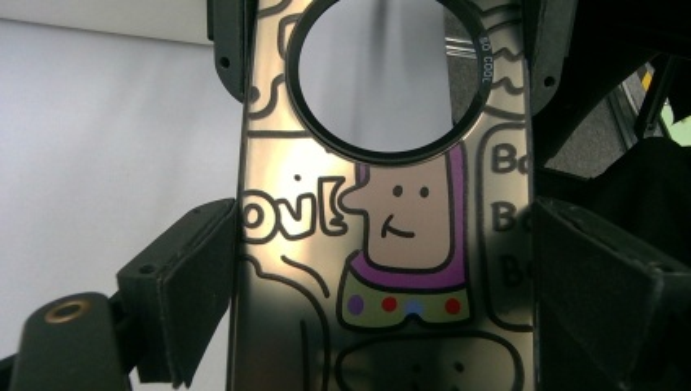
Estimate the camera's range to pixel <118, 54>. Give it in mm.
The depth is 243mm.

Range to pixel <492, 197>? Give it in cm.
8.5cm.

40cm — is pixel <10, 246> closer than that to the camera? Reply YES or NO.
YES

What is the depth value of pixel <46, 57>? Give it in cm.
Roughly 23.5cm from the viewpoint.

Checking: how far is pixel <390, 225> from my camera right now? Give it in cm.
Roughly 8.5cm.

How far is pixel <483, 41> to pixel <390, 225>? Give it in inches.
approx 2.1in

